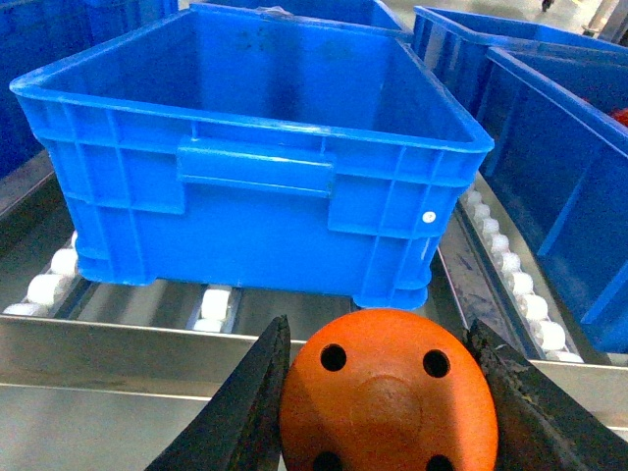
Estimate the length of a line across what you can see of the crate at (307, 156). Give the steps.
Real size ≈ 30.3 cm
Opposite edges: (33, 131), (473, 172)
Apparent size = √((473 - 33)² + (172 - 131)²) = 442 px
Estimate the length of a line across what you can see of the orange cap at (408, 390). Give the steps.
Real size ≈ 4.1 cm
Opposite edges: (283, 390), (489, 390)
Apparent size = 489 - 283 = 206 px
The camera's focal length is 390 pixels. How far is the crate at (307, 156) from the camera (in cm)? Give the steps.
Distance = focal length · real size / apparent size = 390 · 30.3 / 442 = 26.7 cm
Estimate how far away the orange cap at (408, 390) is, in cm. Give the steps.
Distance = focal length · real size / apparent size = 390 · 4.1 / 206 = 7.8 cm
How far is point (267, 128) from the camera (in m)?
0.250
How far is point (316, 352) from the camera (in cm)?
8.1
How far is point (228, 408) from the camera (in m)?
0.070
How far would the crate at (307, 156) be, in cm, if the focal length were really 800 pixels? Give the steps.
Distance = focal length · real size / apparent size = 800 · 30.3 / 442 = 54.8 cm
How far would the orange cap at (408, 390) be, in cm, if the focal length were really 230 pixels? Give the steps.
Distance = focal length · real size / apparent size = 230 · 4.1 / 206 = 4.6 cm
